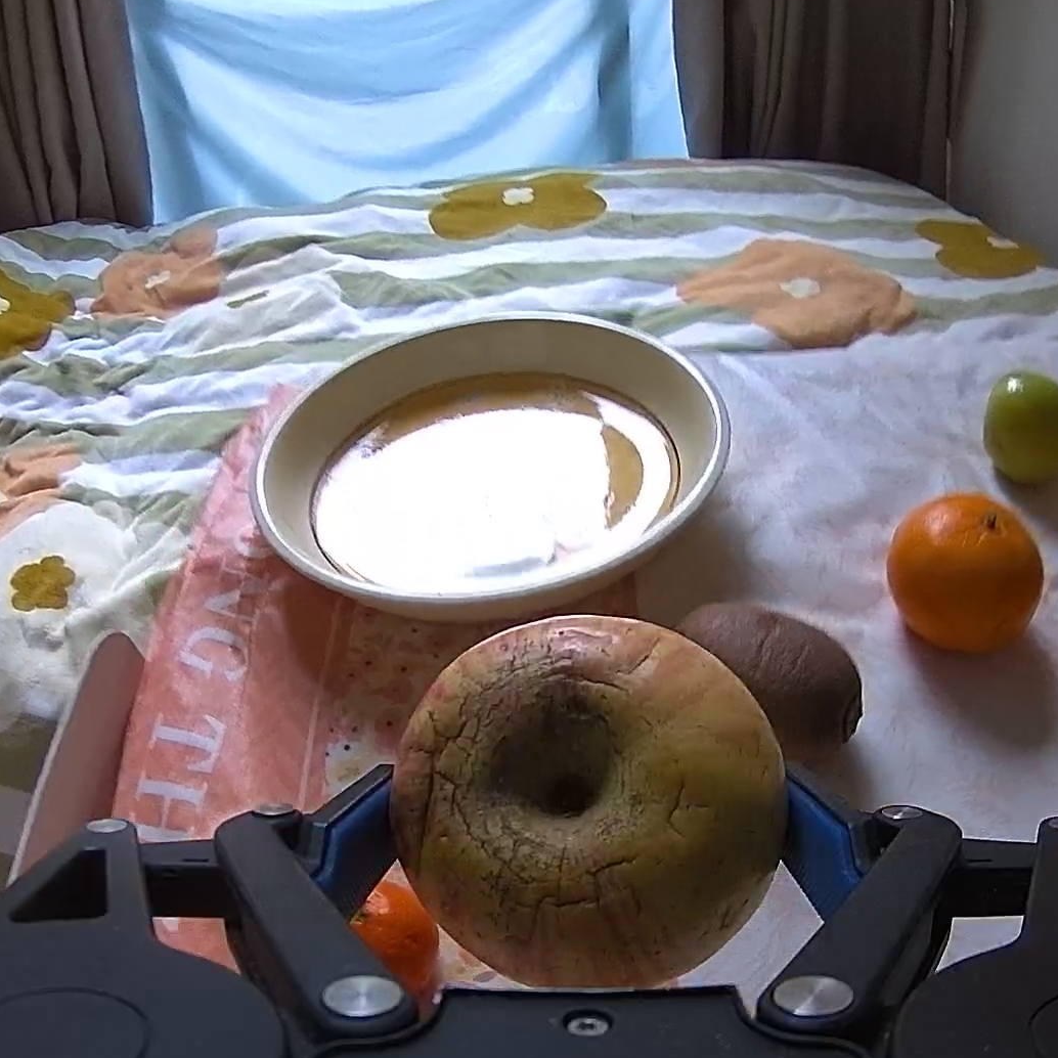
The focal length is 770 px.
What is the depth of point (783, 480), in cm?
32.9
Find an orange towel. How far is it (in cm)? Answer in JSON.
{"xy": [236, 692], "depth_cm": 26.3}
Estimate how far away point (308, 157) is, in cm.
131.4
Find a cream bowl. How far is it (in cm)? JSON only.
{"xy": [492, 385], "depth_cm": 38.0}
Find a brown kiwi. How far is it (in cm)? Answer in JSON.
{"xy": [779, 671], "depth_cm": 22.2}
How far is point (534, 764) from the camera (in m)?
0.12
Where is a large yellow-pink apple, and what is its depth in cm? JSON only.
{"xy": [589, 799], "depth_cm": 11.5}
